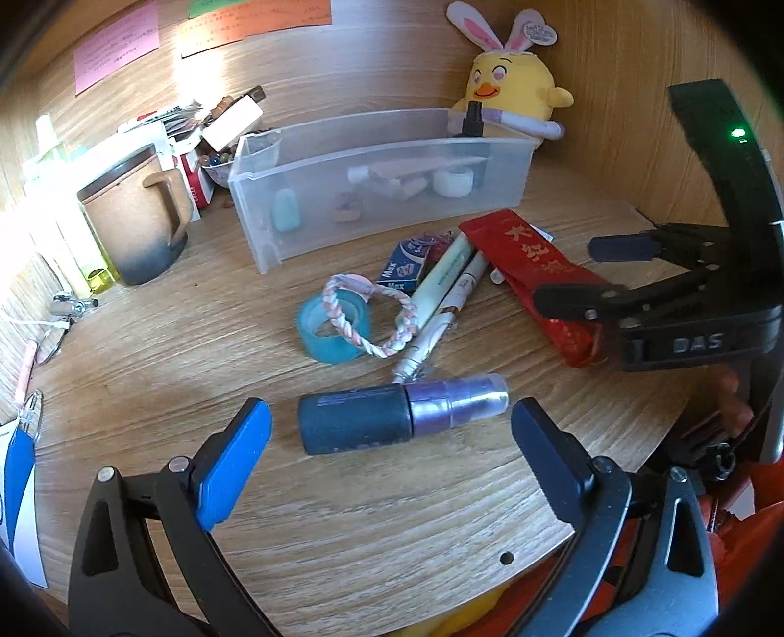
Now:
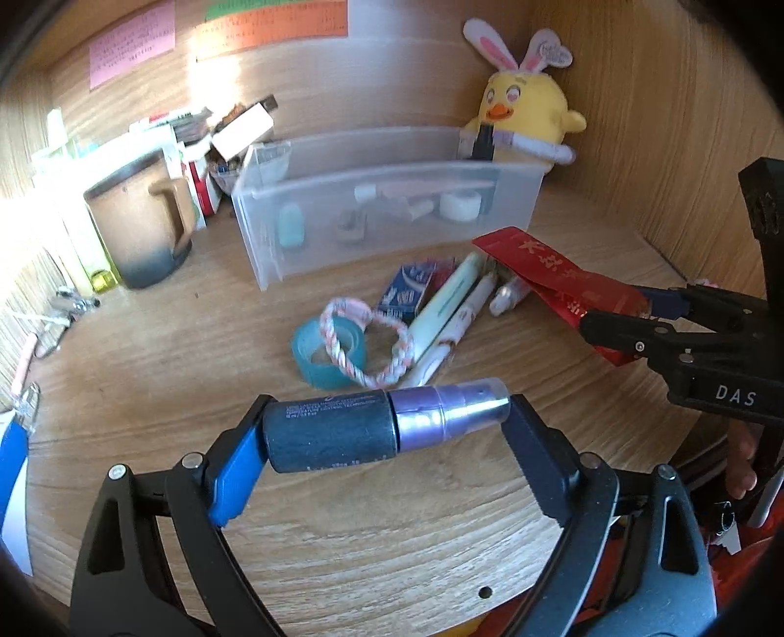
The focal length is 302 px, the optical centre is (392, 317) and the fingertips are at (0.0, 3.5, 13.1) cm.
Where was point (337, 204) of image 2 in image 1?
[331, 187]
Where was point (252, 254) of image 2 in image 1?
[250, 238]
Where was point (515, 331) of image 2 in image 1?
[516, 299]
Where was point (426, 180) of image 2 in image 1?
[417, 158]
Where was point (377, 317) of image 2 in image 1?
[378, 289]
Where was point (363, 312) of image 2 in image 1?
[364, 285]
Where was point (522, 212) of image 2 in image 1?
[513, 189]
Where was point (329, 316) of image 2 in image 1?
[332, 291]
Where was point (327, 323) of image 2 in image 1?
[330, 297]
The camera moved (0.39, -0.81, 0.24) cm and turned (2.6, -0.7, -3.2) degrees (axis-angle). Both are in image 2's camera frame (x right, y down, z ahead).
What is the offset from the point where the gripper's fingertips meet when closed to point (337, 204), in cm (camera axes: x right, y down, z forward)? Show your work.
Same point in image 1: (331, 187)
Lens distortion: small
Without the rotation = (331, 187) rotated by (-2.6, 0.7, 3.2) degrees = (343, 200)
Shift in x = 343 - 337 = 6 px, too small to triangulate
Depth ≈ 18.9 cm
Right of the camera ≈ -3.7 cm
Down from the camera ≈ -7.5 cm
From the fingertips = (right, down, depth) - fingertips = (-3.7, -7.5, 18.9) - (0.0, 3.5, 13.1) = (-3.7, -11.0, 5.8) cm
Is that point where the fingertips would close? no
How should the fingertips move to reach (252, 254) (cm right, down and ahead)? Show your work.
Same point in image 1: (250, 238)
Lens distortion: too large to triangulate
Depth ≈ 18.7 cm
Right of the camera ≈ -9.6 cm
Down from the camera ≈ -4.3 cm
From the fingertips = (right, down, depth) - fingertips = (-9.6, -4.3, 18.7) - (0.0, 3.5, 13.1) = (-9.6, -7.8, 5.6) cm
Is that point where the fingertips would close? no
